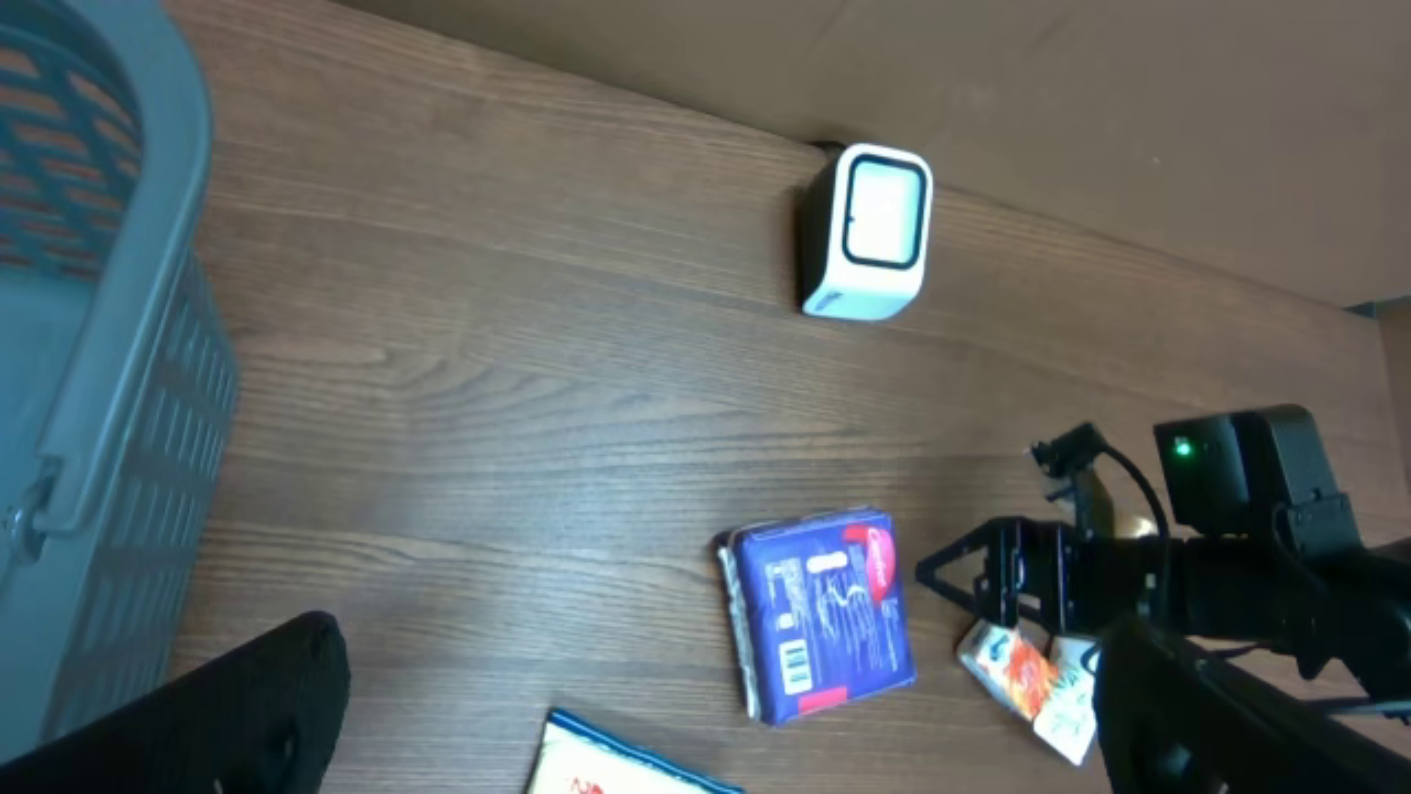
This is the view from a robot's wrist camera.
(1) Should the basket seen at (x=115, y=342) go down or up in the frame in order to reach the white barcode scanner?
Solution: up
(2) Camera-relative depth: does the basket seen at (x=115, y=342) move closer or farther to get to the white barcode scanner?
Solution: farther
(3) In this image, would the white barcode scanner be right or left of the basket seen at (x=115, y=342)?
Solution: right
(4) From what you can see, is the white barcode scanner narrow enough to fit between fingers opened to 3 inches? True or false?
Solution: false
